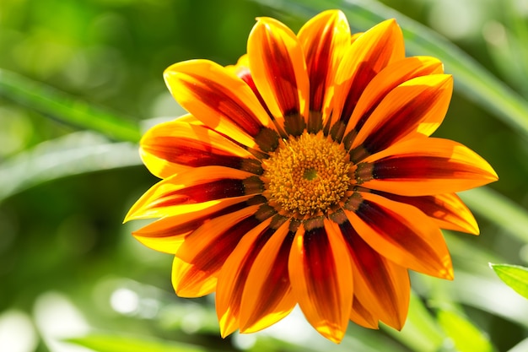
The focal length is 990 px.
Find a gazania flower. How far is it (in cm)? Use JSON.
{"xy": [308, 178], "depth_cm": 22.1}
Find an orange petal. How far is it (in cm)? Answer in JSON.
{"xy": [425, 168], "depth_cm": 19.4}
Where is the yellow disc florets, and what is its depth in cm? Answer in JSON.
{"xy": [307, 175], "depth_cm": 22.2}
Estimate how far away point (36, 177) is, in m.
0.281
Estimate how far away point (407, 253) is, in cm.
19.0
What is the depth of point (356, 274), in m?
0.198
